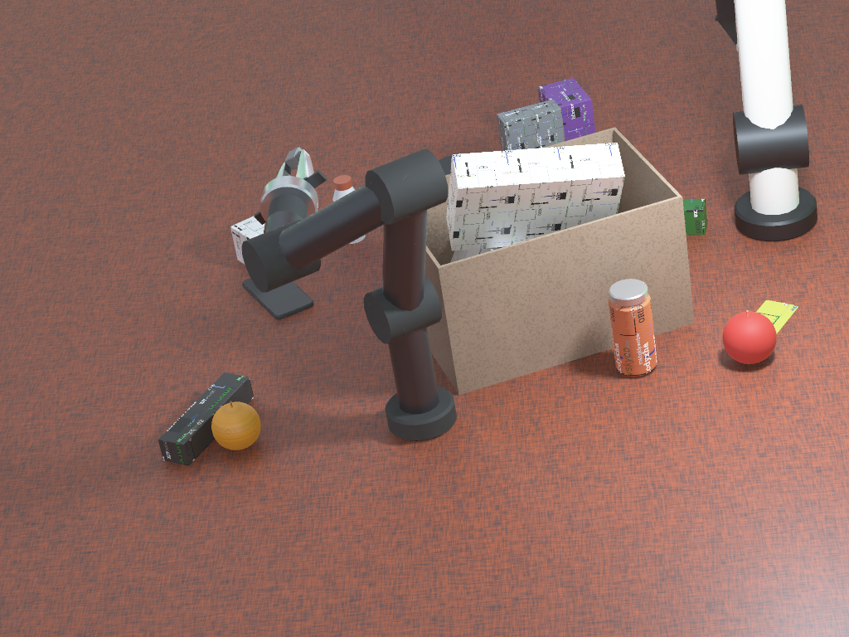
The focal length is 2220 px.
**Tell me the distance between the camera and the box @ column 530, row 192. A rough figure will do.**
10 feet

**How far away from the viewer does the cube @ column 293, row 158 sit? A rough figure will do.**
11 feet

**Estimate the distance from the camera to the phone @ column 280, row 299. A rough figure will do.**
12 feet

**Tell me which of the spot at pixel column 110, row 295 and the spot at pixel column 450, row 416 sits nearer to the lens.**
the spot at pixel column 450, row 416

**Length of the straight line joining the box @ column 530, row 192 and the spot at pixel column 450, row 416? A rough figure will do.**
1 foot

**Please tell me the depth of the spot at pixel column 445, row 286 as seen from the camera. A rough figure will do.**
10 feet

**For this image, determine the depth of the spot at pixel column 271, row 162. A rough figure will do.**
13 feet

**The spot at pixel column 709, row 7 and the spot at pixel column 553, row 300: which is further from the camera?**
the spot at pixel column 709, row 7

